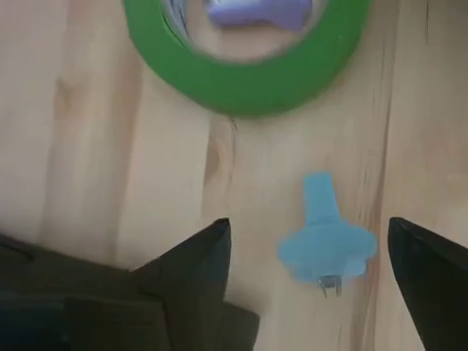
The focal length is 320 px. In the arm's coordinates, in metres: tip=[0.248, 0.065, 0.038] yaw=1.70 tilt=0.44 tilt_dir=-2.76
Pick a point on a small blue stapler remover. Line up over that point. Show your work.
Small blue stapler remover: at (325, 243)
Going straight down, the gripper lands at: (312, 228)
Offset right in the picture ≈ 0.004 m
Offset up in the picture ≈ -0.006 m
Picture right, in the arm's axes = (cos(yaw), sin(yaw)) = (cos(1.70), sin(1.70)) = (-0.129, 0.992)
Picture up, in the arm's axes = (-sin(yaw), cos(yaw)) = (-0.992, -0.129)
Move = offset right × picture right + offset up × picture up = 0.004 × (-0.129, 0.992) + (-0.006) × (-0.992, -0.129) = (0.005, 0.005) m
Goal = tip + move = (0.248, 0.065) + (0.005, 0.005) = (0.253, 0.070) m
Length of the move = √(0.005² + 0.005²) = 0.007 m
Lined up to begin with (within 0.02 m)? 0.007 < 0.02, so yes
